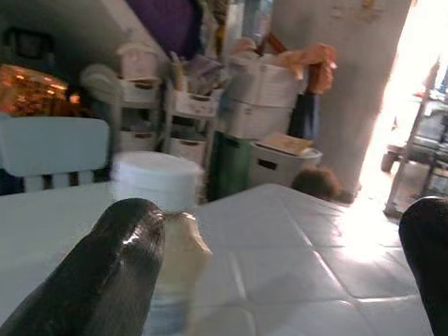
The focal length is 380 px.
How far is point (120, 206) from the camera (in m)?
0.091
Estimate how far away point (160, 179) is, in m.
0.160
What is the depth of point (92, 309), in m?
0.061
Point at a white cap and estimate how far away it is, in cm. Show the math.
Pixel: (162, 178)
Edge pixels: (114, 170), (196, 190)
Size in pixels = √((196 − 114)² + (190 − 170)²) = 84 px
Physical size ≈ 3.6 cm
Depth = focal length × physical size / size in pixels = 380 × 3.6 / 84 = 16.3 cm
